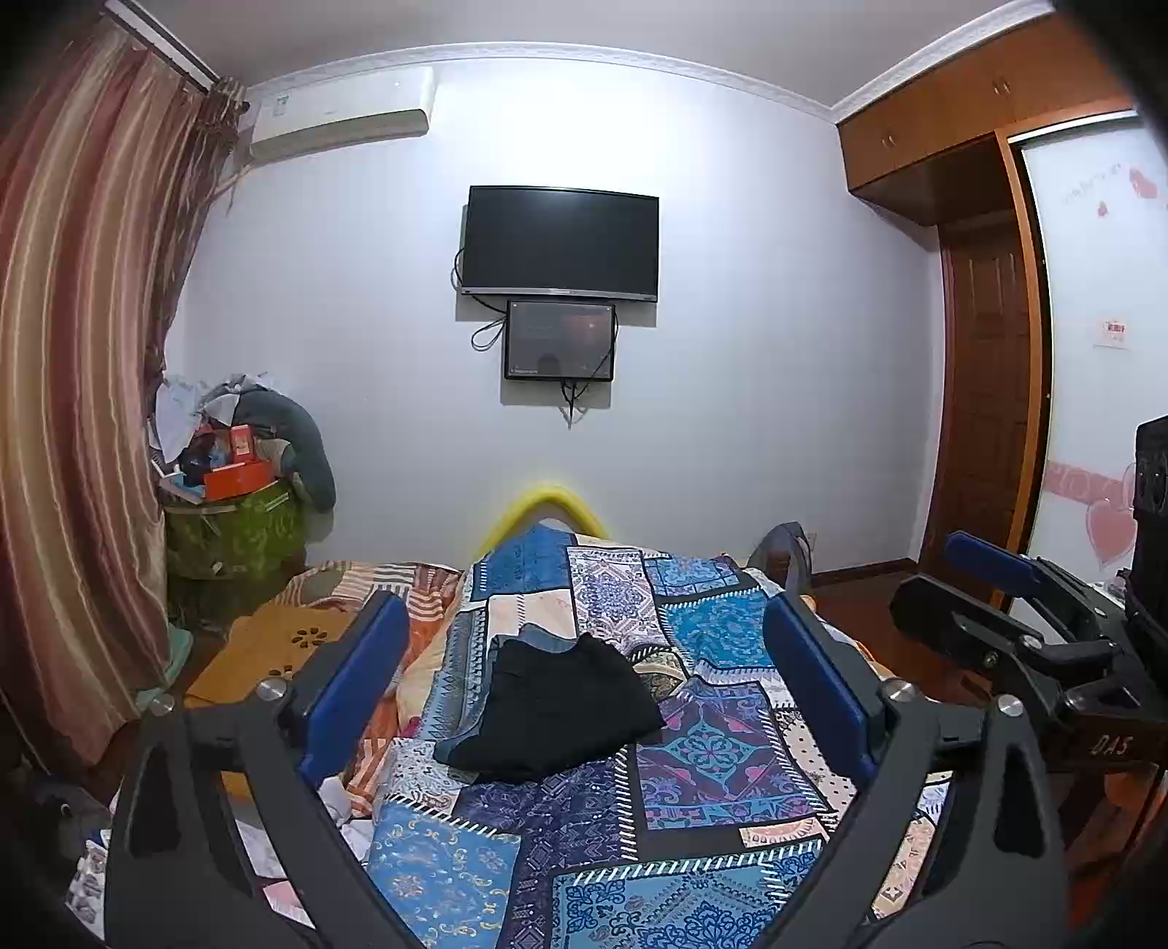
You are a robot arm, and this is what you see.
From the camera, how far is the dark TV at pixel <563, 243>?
Roughly 147.1 cm from the viewpoint.

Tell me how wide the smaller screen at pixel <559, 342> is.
Approximately 38.4 cm.

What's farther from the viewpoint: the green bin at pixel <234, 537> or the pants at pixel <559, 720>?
Probably the green bin.

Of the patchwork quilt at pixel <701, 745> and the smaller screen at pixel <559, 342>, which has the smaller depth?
Going with the patchwork quilt.

